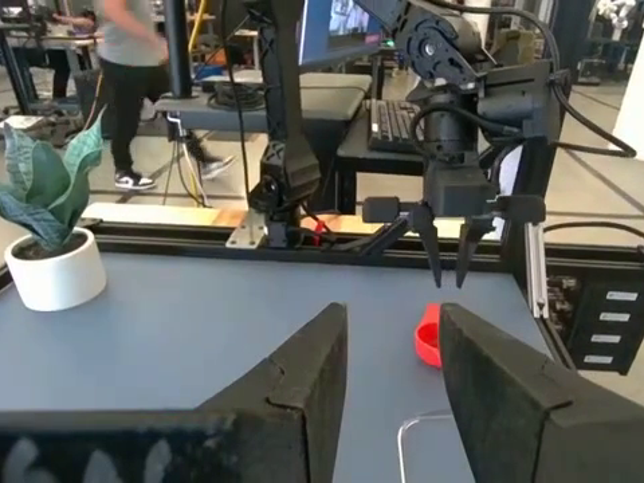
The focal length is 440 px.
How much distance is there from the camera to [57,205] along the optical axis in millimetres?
542

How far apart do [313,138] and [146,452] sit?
41.06 inches

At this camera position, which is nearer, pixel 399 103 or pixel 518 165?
pixel 518 165

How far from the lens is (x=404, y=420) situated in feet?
1.38

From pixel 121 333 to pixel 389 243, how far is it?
1.276 ft

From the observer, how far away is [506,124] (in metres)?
0.40

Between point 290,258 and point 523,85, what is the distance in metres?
0.42

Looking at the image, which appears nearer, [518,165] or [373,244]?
[518,165]

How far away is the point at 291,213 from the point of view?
673 millimetres

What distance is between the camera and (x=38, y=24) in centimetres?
428.1

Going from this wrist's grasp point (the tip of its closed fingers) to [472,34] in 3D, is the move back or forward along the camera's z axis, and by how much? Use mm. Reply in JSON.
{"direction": "forward", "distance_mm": 302}

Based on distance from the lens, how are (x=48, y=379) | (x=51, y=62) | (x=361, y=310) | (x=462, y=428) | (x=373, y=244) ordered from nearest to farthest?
(x=462, y=428), (x=48, y=379), (x=361, y=310), (x=373, y=244), (x=51, y=62)

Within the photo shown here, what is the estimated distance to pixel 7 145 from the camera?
0.58 m

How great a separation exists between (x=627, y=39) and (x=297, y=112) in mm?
4781

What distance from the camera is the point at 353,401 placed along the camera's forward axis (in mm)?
444

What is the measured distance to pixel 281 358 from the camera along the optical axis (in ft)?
0.24

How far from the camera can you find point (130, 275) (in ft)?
2.18

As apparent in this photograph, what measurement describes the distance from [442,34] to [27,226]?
525 millimetres

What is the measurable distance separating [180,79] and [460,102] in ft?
2.82

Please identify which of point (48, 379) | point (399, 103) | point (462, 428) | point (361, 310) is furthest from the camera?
point (399, 103)

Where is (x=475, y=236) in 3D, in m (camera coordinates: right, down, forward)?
(0.164, -0.005, 0.451)

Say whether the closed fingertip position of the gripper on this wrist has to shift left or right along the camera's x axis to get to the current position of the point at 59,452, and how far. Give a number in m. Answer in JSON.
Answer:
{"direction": "left", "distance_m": 0.040}

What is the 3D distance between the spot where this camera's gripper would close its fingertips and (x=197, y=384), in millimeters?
415

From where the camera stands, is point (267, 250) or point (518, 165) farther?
point (267, 250)

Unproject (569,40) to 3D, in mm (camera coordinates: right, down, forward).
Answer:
(298, -242, 501)

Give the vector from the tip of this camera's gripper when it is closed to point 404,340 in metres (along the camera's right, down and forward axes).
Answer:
(0.083, 0.100, 0.417)

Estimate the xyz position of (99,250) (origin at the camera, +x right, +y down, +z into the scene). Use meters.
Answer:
(-0.354, 0.014, 0.723)
